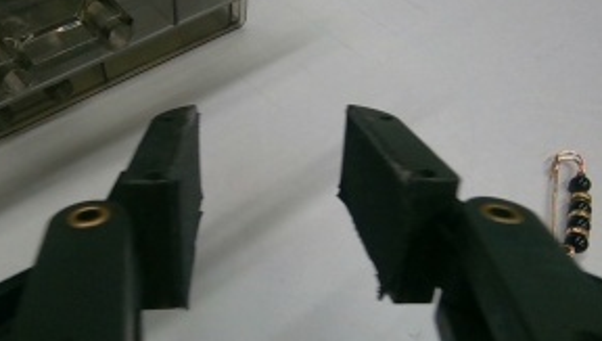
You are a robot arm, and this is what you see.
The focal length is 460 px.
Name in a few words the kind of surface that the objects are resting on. a plain, pale, flat surface
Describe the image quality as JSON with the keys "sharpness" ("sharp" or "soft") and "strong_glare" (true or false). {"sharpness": "soft", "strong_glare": false}
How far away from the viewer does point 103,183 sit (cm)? 17.2 centimetres.
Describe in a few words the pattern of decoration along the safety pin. black beads with gold-coloured spacers
